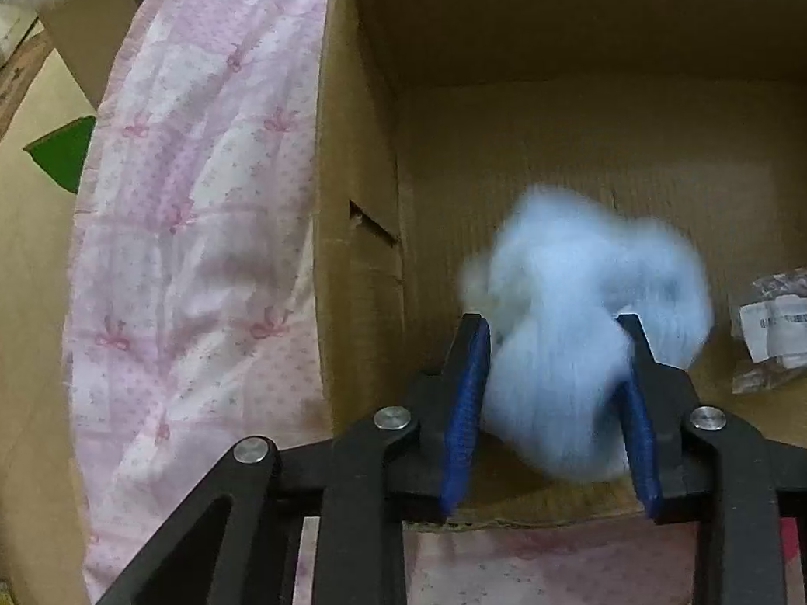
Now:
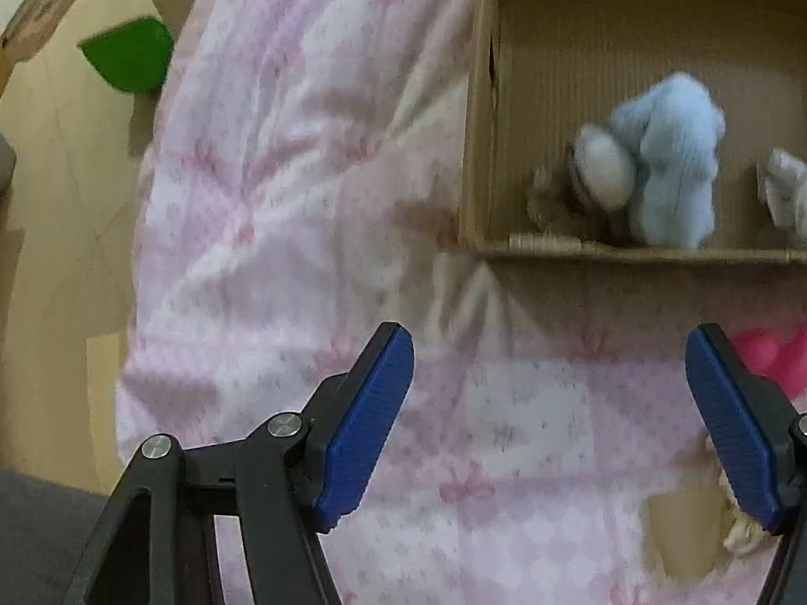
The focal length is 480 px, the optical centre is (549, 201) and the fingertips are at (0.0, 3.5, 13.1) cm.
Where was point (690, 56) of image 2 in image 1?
[631, 159]
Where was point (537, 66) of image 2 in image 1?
[445, 205]
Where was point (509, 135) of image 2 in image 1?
[419, 304]
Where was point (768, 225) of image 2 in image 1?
[744, 362]
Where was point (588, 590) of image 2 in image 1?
out of view
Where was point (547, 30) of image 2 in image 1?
[452, 154]
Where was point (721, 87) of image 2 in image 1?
[669, 194]
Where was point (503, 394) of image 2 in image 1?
[452, 598]
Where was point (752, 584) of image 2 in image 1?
out of view
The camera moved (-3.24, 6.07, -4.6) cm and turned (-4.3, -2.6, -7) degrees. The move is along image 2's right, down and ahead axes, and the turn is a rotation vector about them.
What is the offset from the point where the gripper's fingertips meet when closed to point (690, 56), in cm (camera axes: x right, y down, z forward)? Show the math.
In image 1: (631, 159)
Lens distortion: too large to triangulate
Depth ≈ 28.6 cm
Right of the camera ≈ 9.0 cm
Down from the camera ≈ -9.2 cm
From the fingertips = (right, down, depth) − fingertips = (9.0, -9.2, 28.6) − (0.0, 3.5, 13.1) = (9.0, -12.7, 15.5) cm
Would closing now pinch that exact spot? no
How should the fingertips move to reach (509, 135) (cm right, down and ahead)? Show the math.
In image 1: (419, 304)
Lens distortion: small
With the camera's turn undone = (419, 304) rotated by (4.3, 2.6, 7) degrees = (434, 251)
Shift in y = 251 − 135 = 116 px
Pixels from centre = 251 − 201 = 50 px
Depth = (focal length × move down − pixels from centre × move ahead) / shift = (480 × 6.07 − 50 × (-4.6)) / 116 = (2913.6 − (-230)) / 116 = 3143.6 / 116 = 27.1 cm
Right of the camera = (x − centre x) × depth / focal length = (509 − 549) × 27.1 / 480 = -2.3 cm
Down from the camera = (y − centre y) × depth / focal length = (135 − 201) × 27.1 / 480 = -3.7 cm
From the fingertips = (right, down, depth) − fingertips = (-2.3, -3.7, 27.1) − (0.0, 3.5, 13.1) = (-2.3, -7.2, 14.0) cm
Would closing now pinch that exact spot? no
